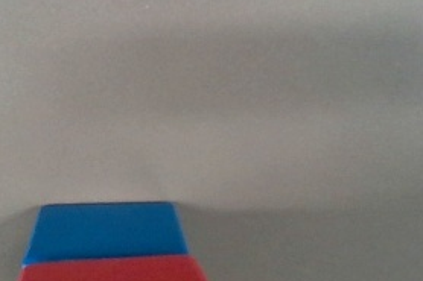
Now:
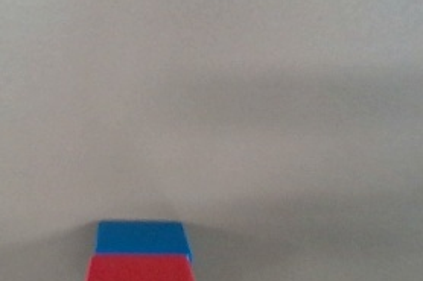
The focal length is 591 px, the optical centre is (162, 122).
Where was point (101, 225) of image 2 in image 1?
[42, 215]
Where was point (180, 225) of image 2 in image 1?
[169, 206]
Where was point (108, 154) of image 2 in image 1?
[53, 102]
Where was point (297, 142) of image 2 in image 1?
[341, 70]
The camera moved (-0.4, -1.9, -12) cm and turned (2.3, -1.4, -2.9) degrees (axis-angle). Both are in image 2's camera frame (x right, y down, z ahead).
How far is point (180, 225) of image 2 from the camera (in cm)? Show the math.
In image 1: (169, 206)
Lens distortion: small
Without the rotation = (169, 206) rotated by (-2.3, 1.4, 2.9) degrees = (179, 231)
Disparity in y = 231 - 225 = 6 px, too small to triangulate
Estimated depth ≈ 34.4 cm
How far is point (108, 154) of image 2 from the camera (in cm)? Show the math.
In image 1: (53, 102)
Lens distortion: small
Without the rotation = (53, 102) rotated by (-2.3, 1.4, 2.9) degrees = (68, 121)
Disparity in x = 68 - 108 = -40 px
Pixels from centre = 68 - 162 = -94 px
Depth = (focal length * move right - pixels from centre * move ahead) / disparity = (591 * (-0.4) - (-94) * (-12)) / (-40) = (-236.4 - 1128) / (-40) = -1364.4 / (-40) = 34.1 cm
